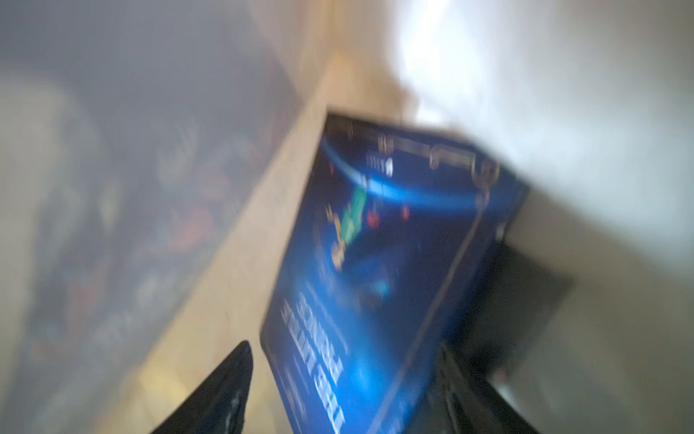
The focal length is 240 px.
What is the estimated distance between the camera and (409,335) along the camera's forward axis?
0.096 m

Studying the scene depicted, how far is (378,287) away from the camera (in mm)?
109

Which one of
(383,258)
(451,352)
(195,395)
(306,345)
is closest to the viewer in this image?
(195,395)

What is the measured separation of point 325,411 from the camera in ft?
0.407

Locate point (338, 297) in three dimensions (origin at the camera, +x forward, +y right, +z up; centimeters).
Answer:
(12.5, -0.3, -4.0)

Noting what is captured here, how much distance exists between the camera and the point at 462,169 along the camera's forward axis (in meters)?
0.089

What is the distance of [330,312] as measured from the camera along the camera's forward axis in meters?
0.129

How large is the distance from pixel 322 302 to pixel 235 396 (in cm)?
6.0

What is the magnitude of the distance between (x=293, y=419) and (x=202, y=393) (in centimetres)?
9.8

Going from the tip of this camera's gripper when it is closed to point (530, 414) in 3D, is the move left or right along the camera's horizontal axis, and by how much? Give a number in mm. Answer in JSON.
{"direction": "right", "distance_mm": 57}

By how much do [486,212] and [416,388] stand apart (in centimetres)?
6.7

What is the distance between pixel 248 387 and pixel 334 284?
5.5 centimetres

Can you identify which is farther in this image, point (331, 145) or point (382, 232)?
point (331, 145)

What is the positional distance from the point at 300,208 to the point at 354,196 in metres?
0.048

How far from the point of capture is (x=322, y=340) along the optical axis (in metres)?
0.130

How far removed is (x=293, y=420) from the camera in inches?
5.53

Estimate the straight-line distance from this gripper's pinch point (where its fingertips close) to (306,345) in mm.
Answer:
54

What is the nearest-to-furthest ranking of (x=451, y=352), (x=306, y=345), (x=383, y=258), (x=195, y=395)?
(x=195, y=395) < (x=451, y=352) < (x=383, y=258) < (x=306, y=345)

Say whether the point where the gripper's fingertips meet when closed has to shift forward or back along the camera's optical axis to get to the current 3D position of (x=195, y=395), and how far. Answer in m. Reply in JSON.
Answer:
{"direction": "back", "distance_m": 0.028}

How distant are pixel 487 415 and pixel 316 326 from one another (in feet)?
0.294

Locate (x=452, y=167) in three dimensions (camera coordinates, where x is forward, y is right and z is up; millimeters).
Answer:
(92, 41, 16)

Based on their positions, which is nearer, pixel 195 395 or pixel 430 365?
pixel 195 395

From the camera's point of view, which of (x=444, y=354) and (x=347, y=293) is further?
(x=347, y=293)

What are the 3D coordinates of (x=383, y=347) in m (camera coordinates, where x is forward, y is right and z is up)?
(0.104, 0.016, -0.053)

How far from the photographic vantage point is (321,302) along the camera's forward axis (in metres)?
0.134

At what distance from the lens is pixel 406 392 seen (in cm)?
9.5

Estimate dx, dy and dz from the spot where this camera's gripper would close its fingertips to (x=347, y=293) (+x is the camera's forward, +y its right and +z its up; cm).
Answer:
(2.6, 0.1, 1.4)
